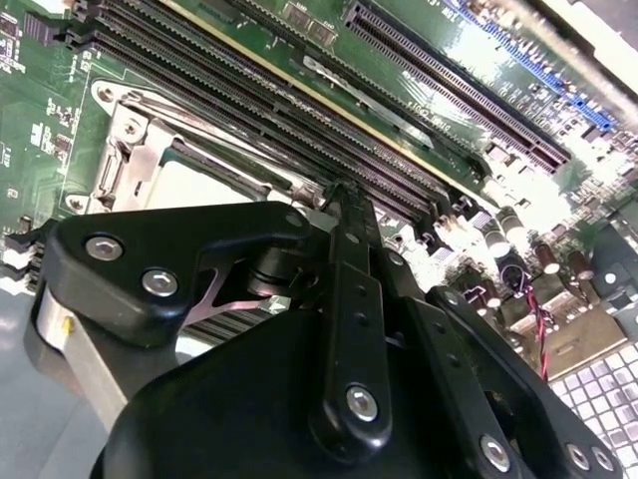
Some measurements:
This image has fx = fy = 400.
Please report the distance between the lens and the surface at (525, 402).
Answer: Approximately 0.092 m.
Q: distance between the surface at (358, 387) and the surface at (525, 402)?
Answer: Approximately 0.051 m.
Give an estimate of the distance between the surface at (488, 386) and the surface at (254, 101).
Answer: Approximately 0.113 m.
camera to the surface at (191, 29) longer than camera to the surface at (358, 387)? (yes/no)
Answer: Yes.
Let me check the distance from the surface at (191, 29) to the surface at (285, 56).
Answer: Approximately 0.036 m.
